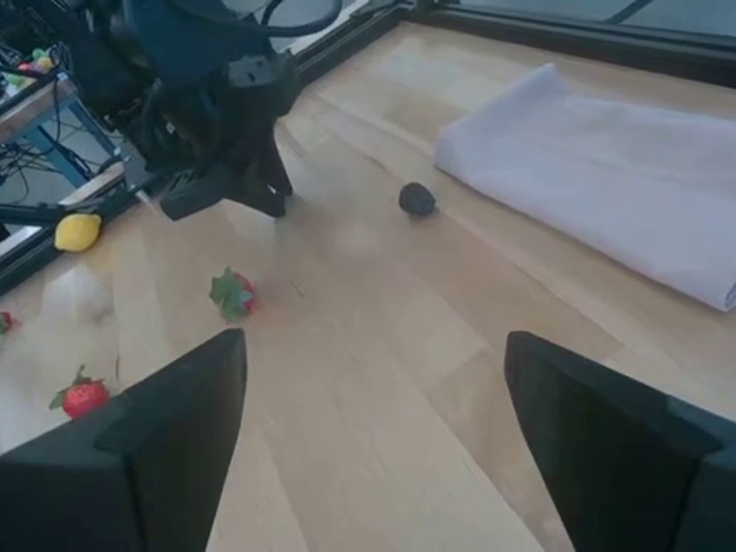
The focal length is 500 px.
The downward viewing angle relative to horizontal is 41°.
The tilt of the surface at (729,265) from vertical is 82°.
